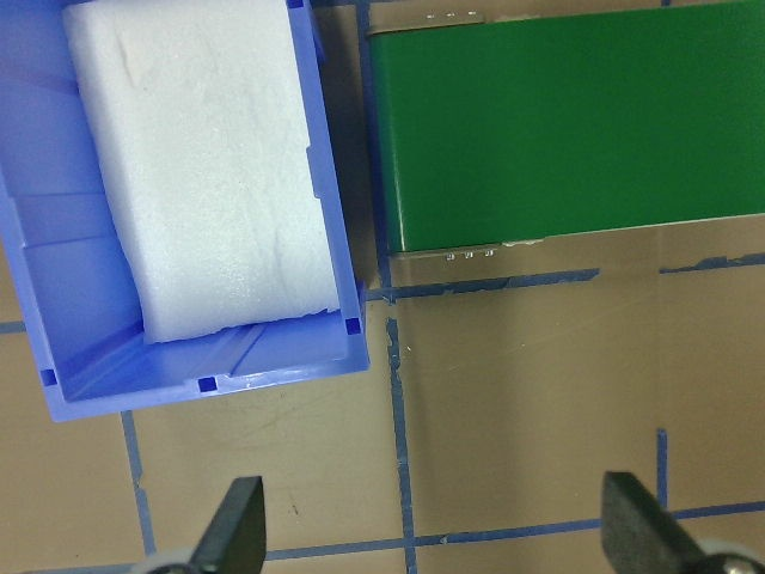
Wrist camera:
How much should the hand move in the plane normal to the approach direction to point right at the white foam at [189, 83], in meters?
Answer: 0.161 m left; 0.181 m up.
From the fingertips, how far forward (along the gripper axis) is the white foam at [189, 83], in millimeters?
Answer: 275 mm.
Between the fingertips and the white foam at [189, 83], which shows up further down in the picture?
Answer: The fingertips.
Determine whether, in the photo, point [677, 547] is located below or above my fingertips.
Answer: Below.
